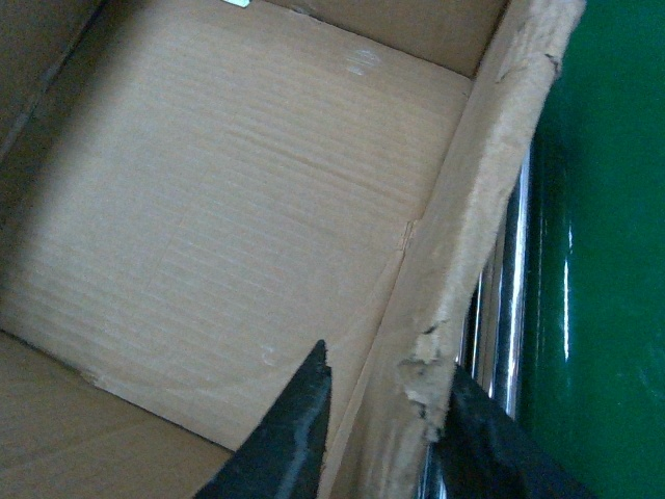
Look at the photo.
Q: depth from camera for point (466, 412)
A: It's 7.4 cm away.
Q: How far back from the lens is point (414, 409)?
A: It's roughly 7.3 cm from the lens.
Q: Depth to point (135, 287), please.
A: 26.8 cm, roughly.
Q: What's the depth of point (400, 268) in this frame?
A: 25.1 cm.
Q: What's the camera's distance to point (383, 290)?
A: Around 26.9 cm.
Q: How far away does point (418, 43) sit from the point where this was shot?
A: Its depth is about 29.8 cm.
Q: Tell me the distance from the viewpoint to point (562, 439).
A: 25.9 cm, roughly.
